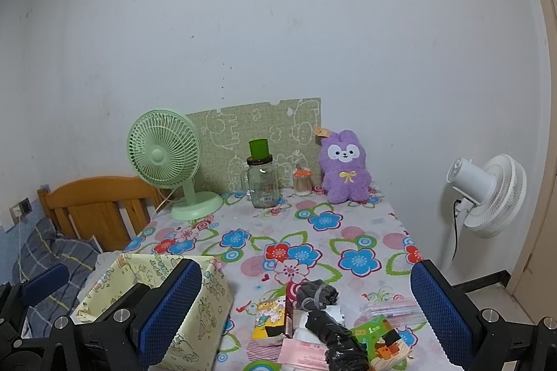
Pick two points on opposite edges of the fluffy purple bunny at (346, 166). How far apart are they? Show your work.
True size: about 12.2 cm
Endpoints: (323, 170), (365, 163)
Apparent size = sqrt((365 - 323)^2 + (170 - 163)^2) = 43 px
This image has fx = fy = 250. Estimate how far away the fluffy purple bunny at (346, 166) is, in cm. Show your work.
Depth = focal length * true size / apparent size = 250 * 12.2 / 43 = 70.9 cm
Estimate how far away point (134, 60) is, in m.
0.641
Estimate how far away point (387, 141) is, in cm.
78.1
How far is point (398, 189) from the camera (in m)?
0.845
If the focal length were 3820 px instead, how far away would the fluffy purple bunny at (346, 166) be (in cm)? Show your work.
Depth = focal length * true size / apparent size = 3820 * 12.2 / 43 = 1083.8 cm
